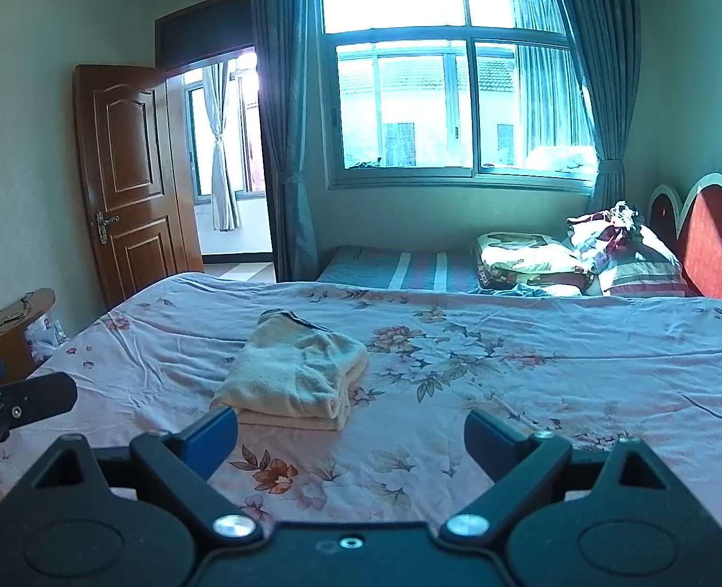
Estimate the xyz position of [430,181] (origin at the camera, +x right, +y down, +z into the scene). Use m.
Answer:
(0.397, -0.645, 2.206)

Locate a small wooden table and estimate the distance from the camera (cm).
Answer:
[13,320], 124.4 cm

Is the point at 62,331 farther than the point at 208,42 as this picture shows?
No

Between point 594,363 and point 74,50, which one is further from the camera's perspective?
point 74,50

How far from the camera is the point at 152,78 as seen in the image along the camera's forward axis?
211.8 centimetres

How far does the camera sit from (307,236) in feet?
7.635

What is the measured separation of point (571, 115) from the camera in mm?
1973

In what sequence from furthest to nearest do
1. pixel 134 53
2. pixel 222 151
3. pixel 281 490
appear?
pixel 222 151 → pixel 134 53 → pixel 281 490

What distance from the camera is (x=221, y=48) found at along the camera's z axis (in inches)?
83.12

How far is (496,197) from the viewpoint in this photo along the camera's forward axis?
84.67 inches

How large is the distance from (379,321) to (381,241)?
158.3cm

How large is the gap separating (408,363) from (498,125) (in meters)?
1.964

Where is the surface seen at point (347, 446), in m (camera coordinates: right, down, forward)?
(-0.017, 0.199, 0.491)

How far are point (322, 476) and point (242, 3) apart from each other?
8.818 feet

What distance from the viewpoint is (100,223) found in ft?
6.347

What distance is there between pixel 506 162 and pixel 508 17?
36.72 inches

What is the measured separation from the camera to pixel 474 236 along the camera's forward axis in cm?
222.8

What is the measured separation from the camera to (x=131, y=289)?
2.197 meters
